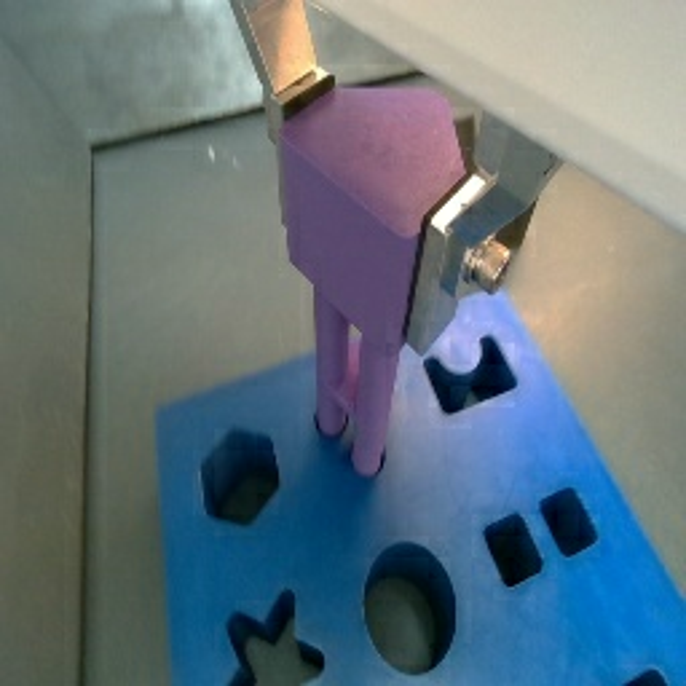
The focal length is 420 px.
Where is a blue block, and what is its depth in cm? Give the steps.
Position in the image: (505, 513)
Edges: (162, 490), (614, 490)
Span in pixels = 614 - 162 = 452 px
True span ≈ 23.4 cm
Distance from the camera = focal length * true span / span in pixels = 420 * 23.4 / 452 = 21.7 cm
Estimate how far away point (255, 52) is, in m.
0.128
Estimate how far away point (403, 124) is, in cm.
13.4
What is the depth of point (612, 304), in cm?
34.2
